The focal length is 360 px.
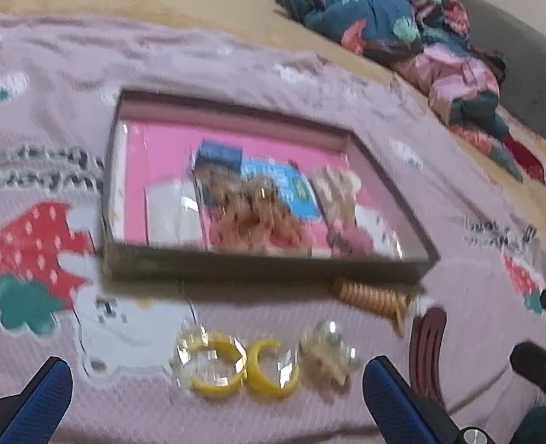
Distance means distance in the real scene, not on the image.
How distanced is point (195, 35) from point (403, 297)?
0.590 metres

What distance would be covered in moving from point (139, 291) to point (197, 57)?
0.454 m

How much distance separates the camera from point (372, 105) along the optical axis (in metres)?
0.683

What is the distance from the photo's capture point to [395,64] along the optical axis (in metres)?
1.168

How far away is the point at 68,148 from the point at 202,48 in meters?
0.388

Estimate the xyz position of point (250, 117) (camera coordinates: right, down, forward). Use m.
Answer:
(-0.024, -0.126, 0.419)

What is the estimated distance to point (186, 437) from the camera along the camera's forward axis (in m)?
0.164

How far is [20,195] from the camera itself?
0.771 ft

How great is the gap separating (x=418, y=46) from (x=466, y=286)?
3.366ft

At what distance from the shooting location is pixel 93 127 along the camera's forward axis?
1.037 ft

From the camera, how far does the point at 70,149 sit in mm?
284

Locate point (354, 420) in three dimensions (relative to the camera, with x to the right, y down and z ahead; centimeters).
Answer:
(6.1, 13.1, 21.2)

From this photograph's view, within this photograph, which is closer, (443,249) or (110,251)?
(110,251)

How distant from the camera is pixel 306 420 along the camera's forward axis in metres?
0.200

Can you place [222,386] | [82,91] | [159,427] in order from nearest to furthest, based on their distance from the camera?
[159,427]
[222,386]
[82,91]

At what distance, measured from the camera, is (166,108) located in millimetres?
375

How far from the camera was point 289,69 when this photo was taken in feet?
2.125

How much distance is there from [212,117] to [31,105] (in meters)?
0.208

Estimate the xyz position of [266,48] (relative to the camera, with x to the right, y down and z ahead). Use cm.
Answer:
(-0.3, -36.2, 68.6)

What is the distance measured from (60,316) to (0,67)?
0.398 m

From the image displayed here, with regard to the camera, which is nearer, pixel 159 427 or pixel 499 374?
pixel 159 427

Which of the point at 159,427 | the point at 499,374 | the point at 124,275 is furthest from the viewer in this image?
the point at 499,374
